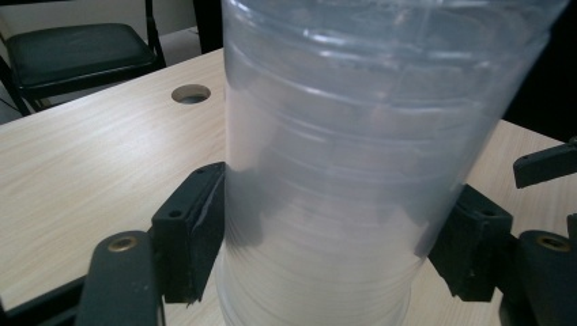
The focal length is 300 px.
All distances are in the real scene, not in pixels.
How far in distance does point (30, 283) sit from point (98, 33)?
1.11 meters

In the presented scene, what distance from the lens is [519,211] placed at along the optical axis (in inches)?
10.95

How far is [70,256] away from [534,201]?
40.9 cm

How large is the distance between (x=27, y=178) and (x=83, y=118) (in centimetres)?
9.3

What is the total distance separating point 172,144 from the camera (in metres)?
0.31

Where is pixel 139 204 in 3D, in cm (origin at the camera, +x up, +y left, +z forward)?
(-3.5, 12.8, 25.3)

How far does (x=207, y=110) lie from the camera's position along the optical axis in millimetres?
359

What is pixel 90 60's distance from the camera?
0.89 meters

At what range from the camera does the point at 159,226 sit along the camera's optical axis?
67mm

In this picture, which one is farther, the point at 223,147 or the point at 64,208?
the point at 223,147

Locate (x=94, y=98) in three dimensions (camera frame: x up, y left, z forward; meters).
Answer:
(0.080, 0.240, 0.362)

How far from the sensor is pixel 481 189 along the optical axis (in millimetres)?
296

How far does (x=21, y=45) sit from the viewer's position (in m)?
0.92

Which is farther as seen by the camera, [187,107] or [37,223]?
[187,107]

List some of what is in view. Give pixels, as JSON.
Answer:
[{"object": "cups", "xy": [340, 169]}]

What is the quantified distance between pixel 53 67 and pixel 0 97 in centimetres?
41.5

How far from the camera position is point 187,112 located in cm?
35.4

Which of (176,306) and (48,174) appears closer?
(176,306)
